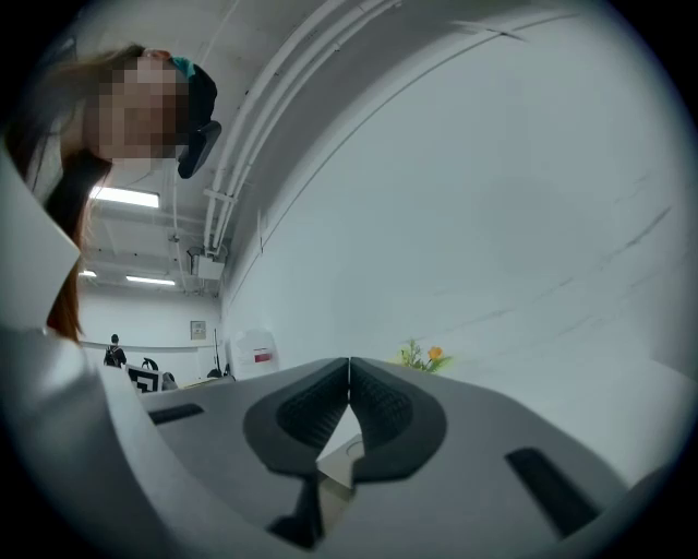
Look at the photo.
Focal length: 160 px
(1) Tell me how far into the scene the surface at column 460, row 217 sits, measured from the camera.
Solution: 40.1 centimetres or so.
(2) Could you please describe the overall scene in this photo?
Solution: This is a fisheye view of a white-walled indoor room, with a pair of dark gripper fingers at the bottom center. A person with long hair and a blurred face leans in at the upper left, beneath pipes and lit ceiling lights. A small plant with an orange bloom peeks out from behind the gripper, and assorted items stand in the background on the left.
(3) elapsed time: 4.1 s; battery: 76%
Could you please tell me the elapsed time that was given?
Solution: 4.1 s
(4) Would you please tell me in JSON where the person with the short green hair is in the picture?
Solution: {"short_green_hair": false, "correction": "The person's hair is long and reddish-brown, not short and green.", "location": "upper left"}
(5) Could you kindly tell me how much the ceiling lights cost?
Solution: I'm sorry, but the price of the lights can't be determined from a photo.
